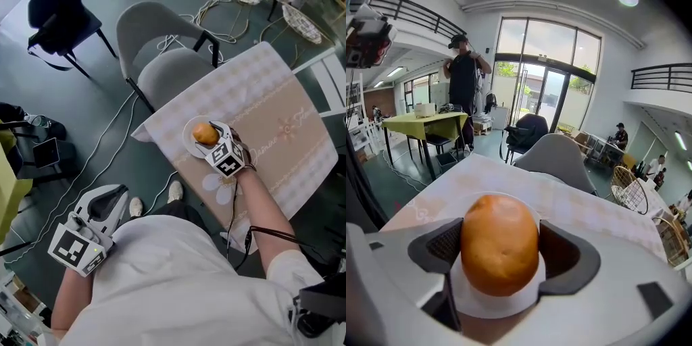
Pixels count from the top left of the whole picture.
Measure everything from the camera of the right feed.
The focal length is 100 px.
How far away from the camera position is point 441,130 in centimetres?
100.9

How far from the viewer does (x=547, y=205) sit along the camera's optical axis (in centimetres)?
17.9

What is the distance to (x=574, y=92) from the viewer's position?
9.326 ft

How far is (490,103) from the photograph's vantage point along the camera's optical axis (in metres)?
2.782

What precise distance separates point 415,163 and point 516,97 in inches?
142.78

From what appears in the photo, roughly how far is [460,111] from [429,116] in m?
0.450

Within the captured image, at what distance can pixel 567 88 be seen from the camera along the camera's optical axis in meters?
2.784

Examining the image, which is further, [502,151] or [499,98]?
[499,98]

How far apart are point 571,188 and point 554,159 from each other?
0.464 metres

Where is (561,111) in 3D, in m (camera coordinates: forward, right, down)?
(3.242, 1.558, -2.162)

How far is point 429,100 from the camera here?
8.411 ft

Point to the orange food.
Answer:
[499, 243]

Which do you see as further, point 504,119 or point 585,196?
point 504,119

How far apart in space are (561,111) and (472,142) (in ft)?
11.007

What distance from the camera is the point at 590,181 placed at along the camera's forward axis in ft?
1.828

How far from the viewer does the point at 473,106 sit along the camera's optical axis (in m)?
1.211

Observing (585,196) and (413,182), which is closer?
(585,196)

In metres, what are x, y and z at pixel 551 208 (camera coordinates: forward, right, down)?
(0.175, 0.058, 0.062)
